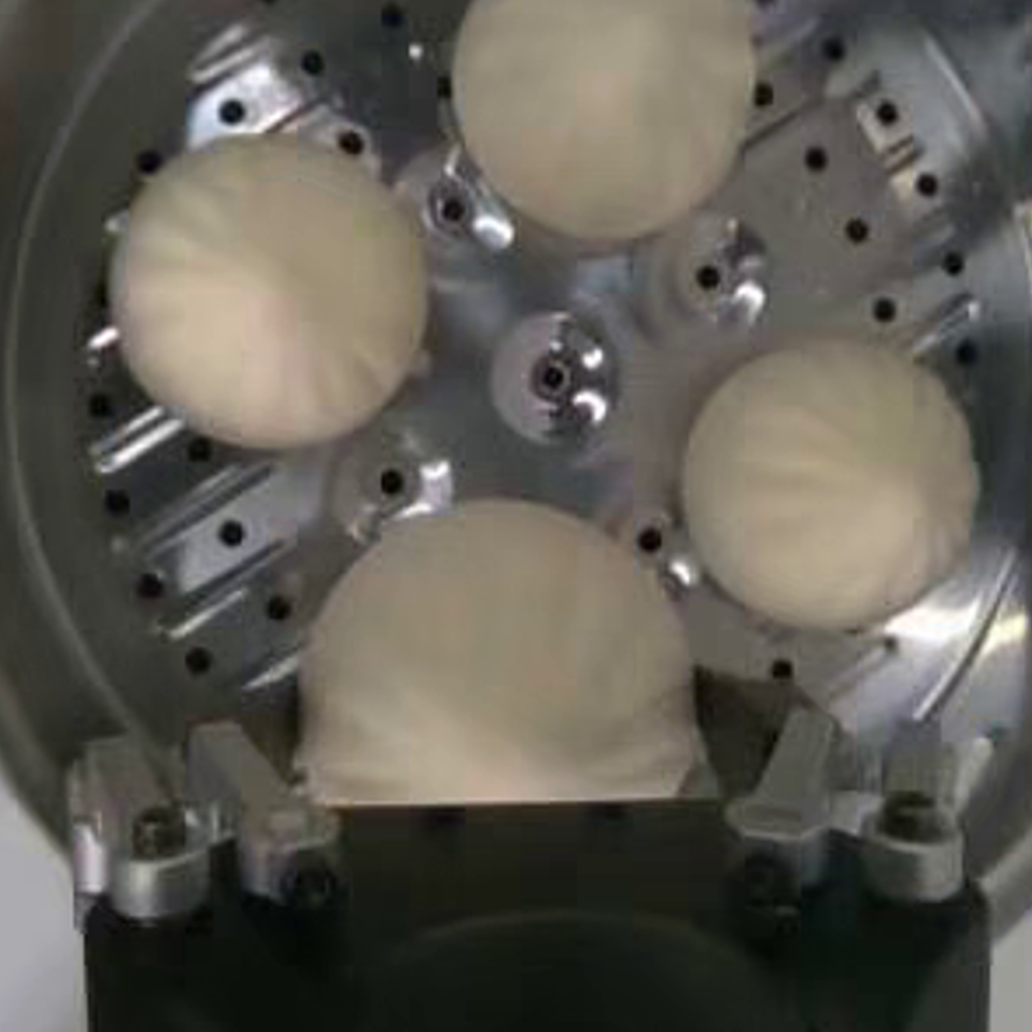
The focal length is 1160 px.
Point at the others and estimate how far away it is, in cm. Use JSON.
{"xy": [267, 292], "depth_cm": 25.8}
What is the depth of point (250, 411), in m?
0.268
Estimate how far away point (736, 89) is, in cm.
27.4
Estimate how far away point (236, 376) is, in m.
0.263
